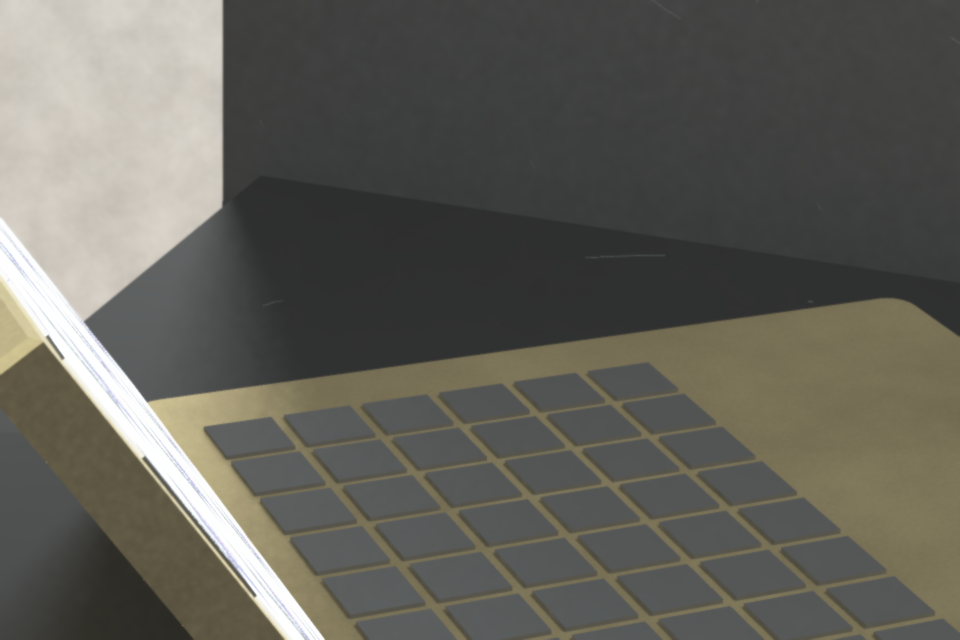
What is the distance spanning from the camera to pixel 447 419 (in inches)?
25.90

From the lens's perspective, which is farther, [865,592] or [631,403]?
[631,403]

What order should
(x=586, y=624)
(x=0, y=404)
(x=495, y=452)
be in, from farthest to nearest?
(x=495, y=452)
(x=586, y=624)
(x=0, y=404)

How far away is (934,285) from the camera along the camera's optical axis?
0.777 m

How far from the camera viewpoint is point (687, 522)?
0.615 m

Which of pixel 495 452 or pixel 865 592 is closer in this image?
pixel 865 592

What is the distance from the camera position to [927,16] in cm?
75.6

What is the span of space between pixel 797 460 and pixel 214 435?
130 mm

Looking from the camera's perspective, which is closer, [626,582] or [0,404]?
[0,404]

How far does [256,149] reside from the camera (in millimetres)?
834

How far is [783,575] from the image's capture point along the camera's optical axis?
0.594m

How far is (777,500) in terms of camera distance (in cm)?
62.8

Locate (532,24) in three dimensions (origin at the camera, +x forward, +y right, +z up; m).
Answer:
(0.793, 0.014, 0.081)

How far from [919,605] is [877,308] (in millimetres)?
158

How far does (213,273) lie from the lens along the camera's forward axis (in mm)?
767

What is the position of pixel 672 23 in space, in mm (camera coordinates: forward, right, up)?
(779, 52, 80)

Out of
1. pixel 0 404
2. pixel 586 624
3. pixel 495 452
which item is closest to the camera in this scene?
pixel 0 404

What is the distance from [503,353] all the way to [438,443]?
5.5 centimetres

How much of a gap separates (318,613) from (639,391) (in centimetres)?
12.9

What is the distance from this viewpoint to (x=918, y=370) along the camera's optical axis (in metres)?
0.695

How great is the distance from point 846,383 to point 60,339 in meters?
0.358

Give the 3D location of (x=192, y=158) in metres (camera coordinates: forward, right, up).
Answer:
(2.662, -0.264, 0.148)

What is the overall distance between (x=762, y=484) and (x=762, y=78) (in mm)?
176
